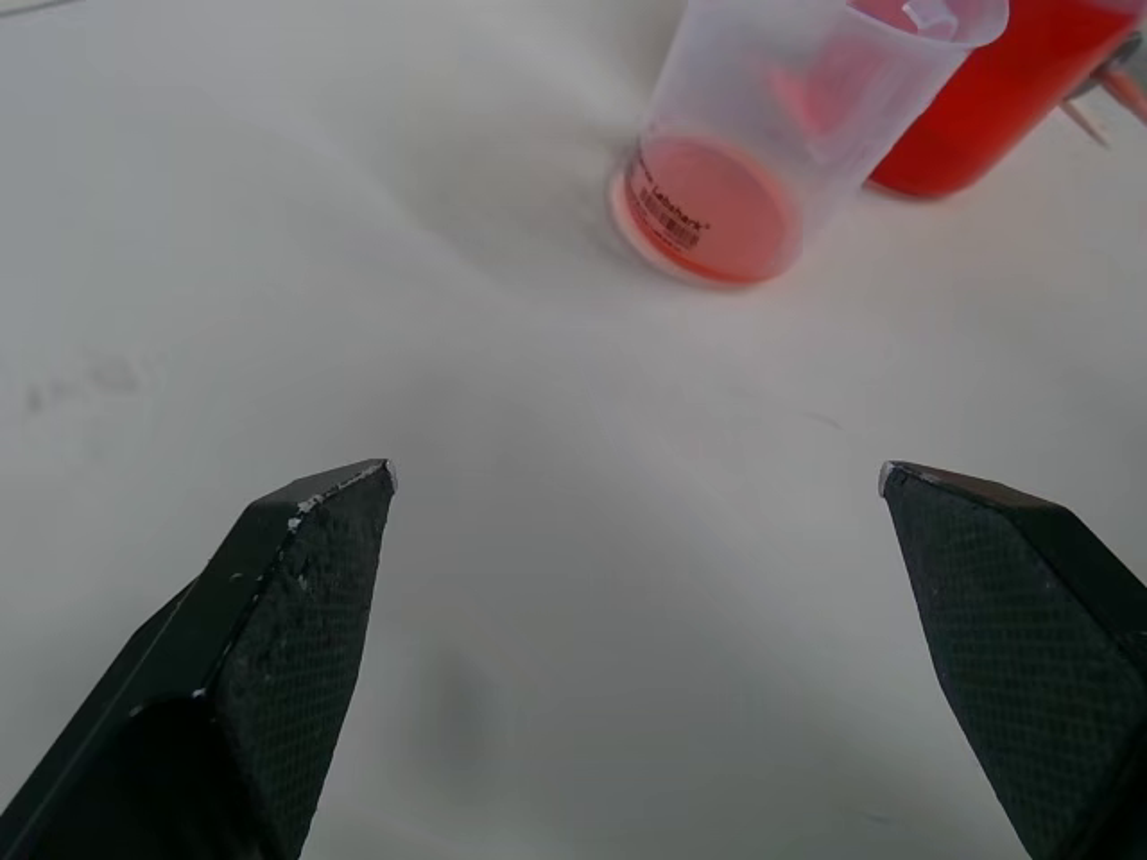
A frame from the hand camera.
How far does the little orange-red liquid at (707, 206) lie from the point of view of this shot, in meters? The little orange-red liquid at (707, 206) is at a depth of 0.196m.
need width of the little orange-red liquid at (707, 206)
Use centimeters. To fit around the little orange-red liquid at (707, 206), the fingers should spread 3.6cm.
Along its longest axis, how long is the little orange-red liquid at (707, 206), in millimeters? The longest measurement of the little orange-red liquid at (707, 206) is around 56mm.
